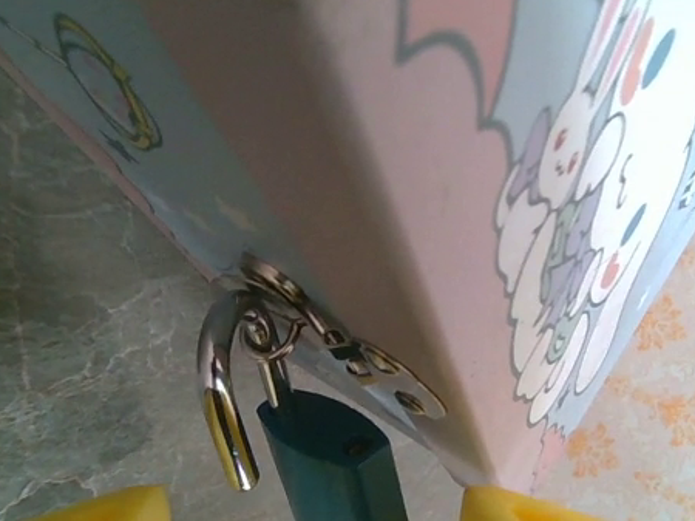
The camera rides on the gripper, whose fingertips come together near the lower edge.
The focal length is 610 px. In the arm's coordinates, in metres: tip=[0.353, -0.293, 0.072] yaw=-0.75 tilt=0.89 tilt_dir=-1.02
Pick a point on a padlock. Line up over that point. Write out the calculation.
Padlock: pixel (337, 483)
Spot straight below the gripper: (313, 515)
Error right in the picture ≈ 0.002 m
Error up in the picture ≈ 0.008 m
Picture right, in the arm's axes = (cos(yaw), sin(yaw)) = (cos(-0.75), sin(-0.75)) = (0.732, -0.682)
Picture up, in the arm's axes = (-sin(yaw), cos(yaw)) = (0.682, 0.732)
Move = error right × picture right + error up × picture up = 0.002 × (0.732, -0.682) + 0.008 × (0.682, 0.732) = (0.007, 0.004) m
Target = tip + move = (0.353, -0.293) + (0.007, 0.004) = (0.360, -0.289) m
Length of the move = √(0.007² + 0.004²) = 0.008 m
Lined up to begin with (within 0.02 m)? 0.008 < 0.02, so yes
